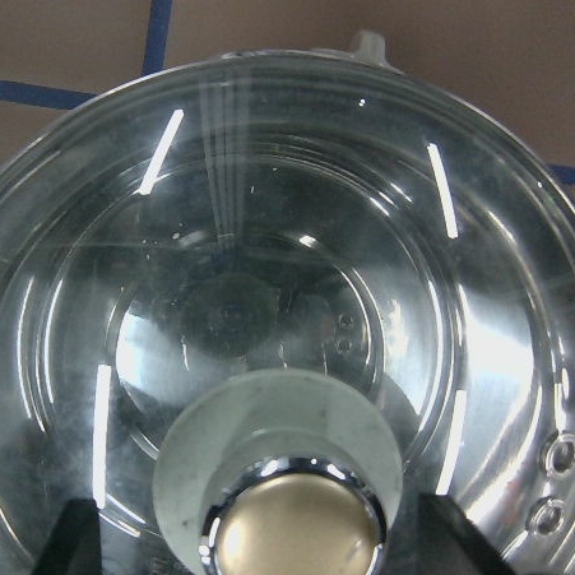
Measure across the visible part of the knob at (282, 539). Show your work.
Physical span ≈ 4.0 cm
Opposite edges: (208, 539), (380, 539)
Span in the image = 380 - 208 = 172 px
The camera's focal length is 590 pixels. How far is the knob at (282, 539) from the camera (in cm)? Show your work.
Distance = focal length · physical span / span in the image = 590 · 4.0 / 172 = 13.7 cm
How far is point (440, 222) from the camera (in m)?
0.198
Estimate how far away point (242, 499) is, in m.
0.136
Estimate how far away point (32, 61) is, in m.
0.296
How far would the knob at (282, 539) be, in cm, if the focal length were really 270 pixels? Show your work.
Distance = focal length · physical span / span in the image = 270 · 4.0 / 172 = 6.3 cm
